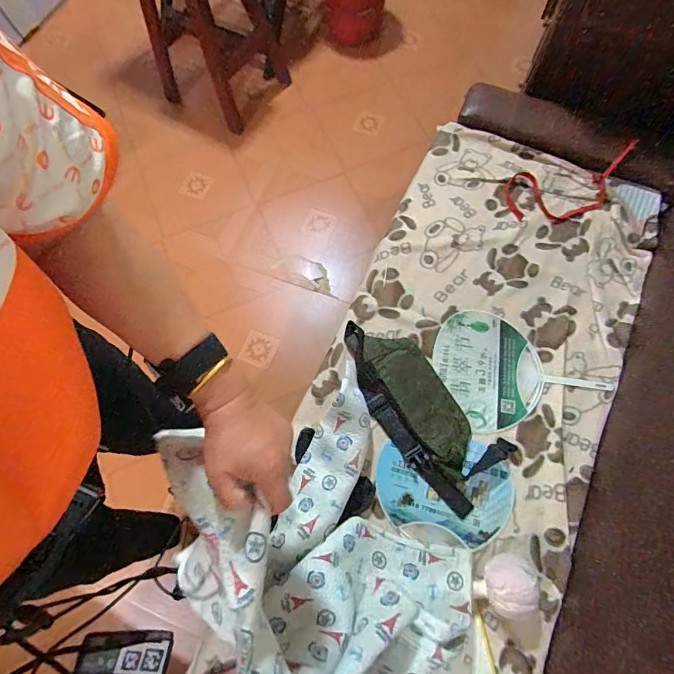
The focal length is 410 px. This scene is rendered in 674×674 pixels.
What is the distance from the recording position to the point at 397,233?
2.796ft

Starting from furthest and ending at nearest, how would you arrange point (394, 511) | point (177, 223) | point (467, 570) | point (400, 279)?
1. point (177, 223)
2. point (400, 279)
3. point (394, 511)
4. point (467, 570)

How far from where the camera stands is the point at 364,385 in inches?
29.32

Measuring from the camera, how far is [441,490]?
69.2 centimetres

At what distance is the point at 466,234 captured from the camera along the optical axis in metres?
0.861

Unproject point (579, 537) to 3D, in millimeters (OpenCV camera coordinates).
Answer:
(403, 333, 678)

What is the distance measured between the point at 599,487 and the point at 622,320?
326 mm

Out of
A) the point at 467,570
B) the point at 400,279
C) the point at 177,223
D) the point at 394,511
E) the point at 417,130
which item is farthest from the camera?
the point at 417,130

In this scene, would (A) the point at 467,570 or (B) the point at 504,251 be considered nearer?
(A) the point at 467,570

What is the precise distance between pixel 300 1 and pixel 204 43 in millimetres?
770

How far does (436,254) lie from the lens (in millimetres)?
839

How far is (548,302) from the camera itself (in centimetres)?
81.8

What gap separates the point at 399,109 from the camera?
1.723 m

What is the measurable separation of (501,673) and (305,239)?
3.980 feet

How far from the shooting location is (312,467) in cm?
67.7

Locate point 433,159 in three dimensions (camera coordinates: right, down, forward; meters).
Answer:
(0.220, -0.403, 0.927)

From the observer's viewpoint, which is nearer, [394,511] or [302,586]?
[302,586]

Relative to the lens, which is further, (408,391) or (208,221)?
(208,221)

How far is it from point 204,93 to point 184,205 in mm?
543

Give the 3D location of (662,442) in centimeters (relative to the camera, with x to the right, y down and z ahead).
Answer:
(54.1, 17.5, 67.8)

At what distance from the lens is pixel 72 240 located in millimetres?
315

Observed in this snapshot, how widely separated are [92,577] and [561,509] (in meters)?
0.850

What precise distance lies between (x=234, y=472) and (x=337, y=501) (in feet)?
1.044
